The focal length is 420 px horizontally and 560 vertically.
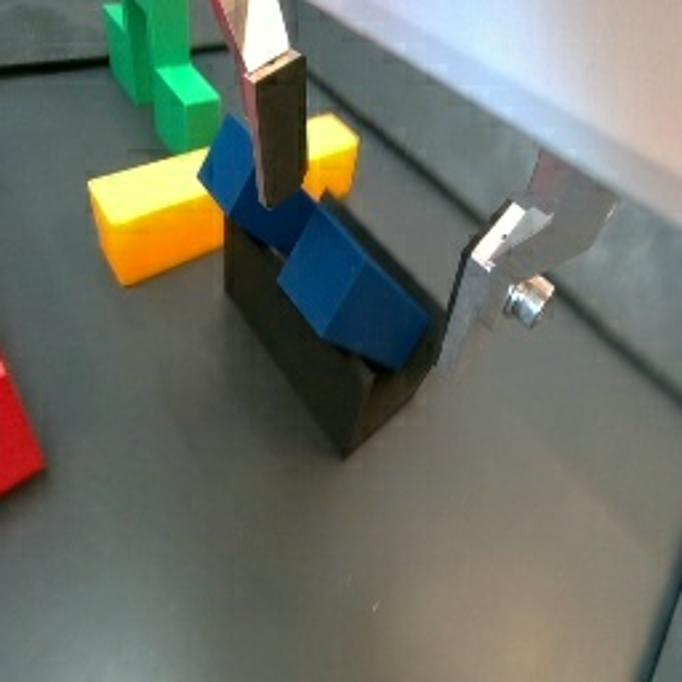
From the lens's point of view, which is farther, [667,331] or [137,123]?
[137,123]

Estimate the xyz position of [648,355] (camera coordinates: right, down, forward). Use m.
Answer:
(0.238, 0.007, 0.311)

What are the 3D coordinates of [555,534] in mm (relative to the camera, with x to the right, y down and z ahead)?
(121, 77, 224)

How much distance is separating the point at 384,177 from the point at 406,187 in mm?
22

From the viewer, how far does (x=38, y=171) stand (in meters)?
0.30

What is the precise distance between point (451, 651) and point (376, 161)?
33.2 centimetres

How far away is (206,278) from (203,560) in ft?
0.47

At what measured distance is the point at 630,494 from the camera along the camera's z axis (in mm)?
249

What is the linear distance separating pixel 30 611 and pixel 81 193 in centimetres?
22.4

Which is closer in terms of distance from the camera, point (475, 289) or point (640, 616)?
point (475, 289)

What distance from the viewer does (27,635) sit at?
0.514 ft

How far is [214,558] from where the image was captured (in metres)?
0.18

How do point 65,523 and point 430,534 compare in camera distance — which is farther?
point 430,534

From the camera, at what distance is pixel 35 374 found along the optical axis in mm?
216

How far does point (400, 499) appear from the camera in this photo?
21.8cm

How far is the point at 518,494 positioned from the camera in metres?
0.23

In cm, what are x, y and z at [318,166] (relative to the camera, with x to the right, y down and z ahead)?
(-1.1, -10.4, 32.7)

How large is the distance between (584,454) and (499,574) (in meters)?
0.10

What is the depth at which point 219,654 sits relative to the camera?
0.542 ft

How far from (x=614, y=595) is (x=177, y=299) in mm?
274

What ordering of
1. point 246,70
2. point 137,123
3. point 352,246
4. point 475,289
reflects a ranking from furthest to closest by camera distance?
point 137,123, point 352,246, point 246,70, point 475,289

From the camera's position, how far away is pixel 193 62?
0.46 m

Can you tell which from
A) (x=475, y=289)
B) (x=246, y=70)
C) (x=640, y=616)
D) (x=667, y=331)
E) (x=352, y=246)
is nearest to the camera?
(x=475, y=289)
